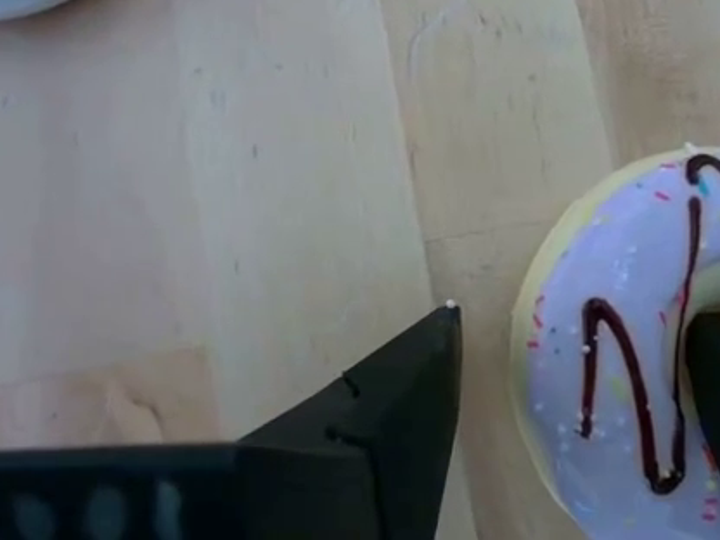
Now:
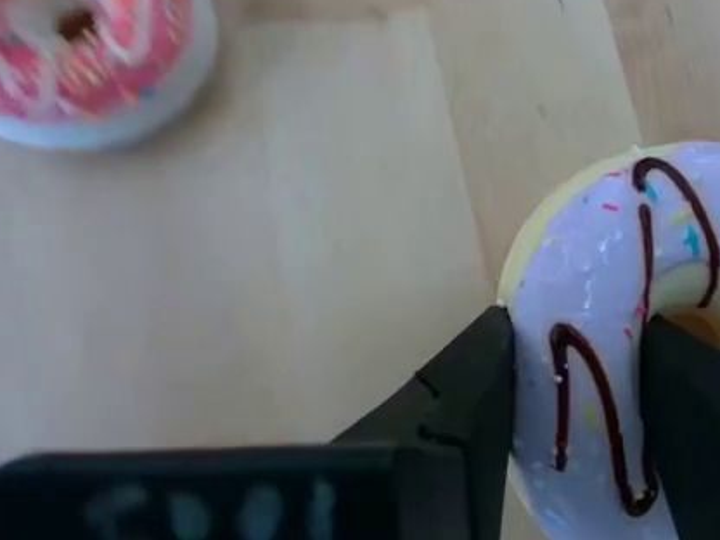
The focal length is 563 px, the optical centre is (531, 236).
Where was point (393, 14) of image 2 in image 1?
out of view
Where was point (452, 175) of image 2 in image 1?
[381, 78]
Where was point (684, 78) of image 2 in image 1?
out of view
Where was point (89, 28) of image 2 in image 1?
out of view
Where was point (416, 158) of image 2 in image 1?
[342, 58]
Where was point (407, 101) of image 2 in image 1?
out of view
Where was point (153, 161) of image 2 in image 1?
[50, 39]
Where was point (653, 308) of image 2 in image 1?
moved
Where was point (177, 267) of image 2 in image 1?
[72, 152]
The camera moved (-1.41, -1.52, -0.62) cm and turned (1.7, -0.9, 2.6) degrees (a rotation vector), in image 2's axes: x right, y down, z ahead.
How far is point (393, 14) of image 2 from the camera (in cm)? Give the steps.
In image 1: out of view, so can't triangulate
Depth ≈ 13.4 cm
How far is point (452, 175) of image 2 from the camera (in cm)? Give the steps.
In image 1: (381, 78)
Lens distortion: small
With the camera's turn undone = (381, 78) rotated by (-1.7, 0.9, -2.6) degrees = (385, 103)
Shift in y = 103 - 175 = -72 px
Pixels from centre = 103 - 236 = -133 px
Depth = (focal length · move down - pixels from centre · move ahead) / shift = (563 · (-1.52) - (-133) · (-0.62)) / (-72) = (-855.76 - 82.46) / (-72) = -938.22 / (-72) = 13.0 cm
